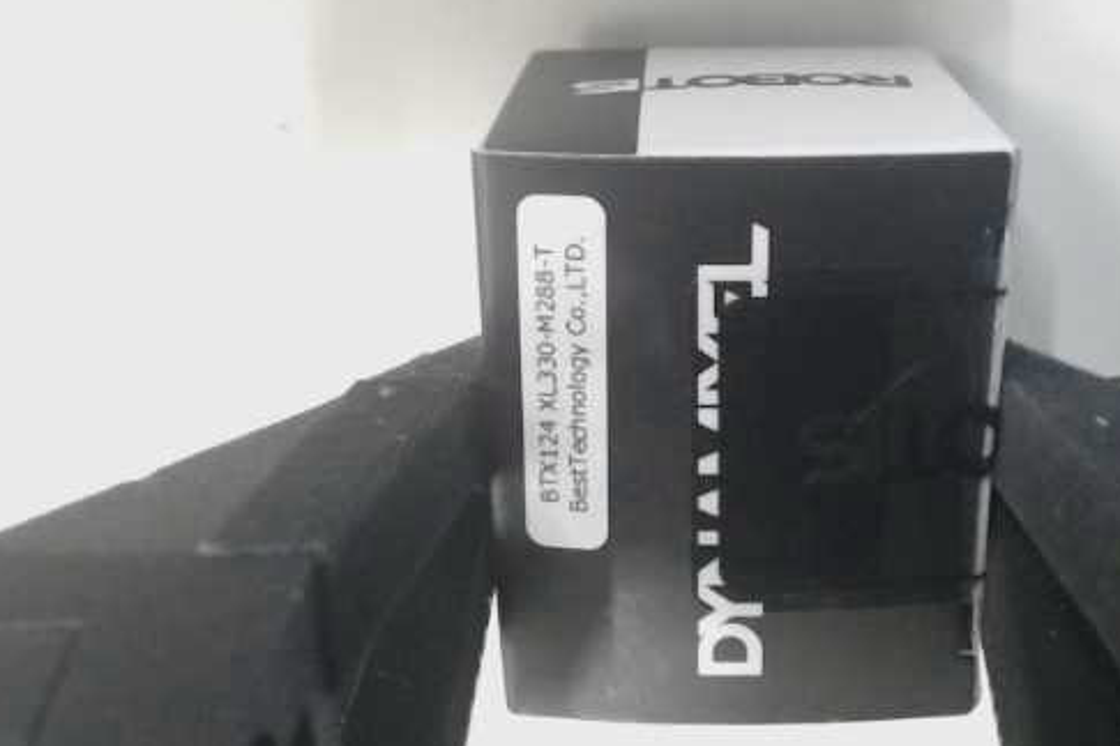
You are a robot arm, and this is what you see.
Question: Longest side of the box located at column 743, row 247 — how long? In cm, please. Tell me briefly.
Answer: About 7.0 cm.

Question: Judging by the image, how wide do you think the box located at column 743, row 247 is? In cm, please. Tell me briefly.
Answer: Just about 4.4 cm.

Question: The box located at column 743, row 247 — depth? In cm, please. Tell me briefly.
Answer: Roughly 12.7 cm.

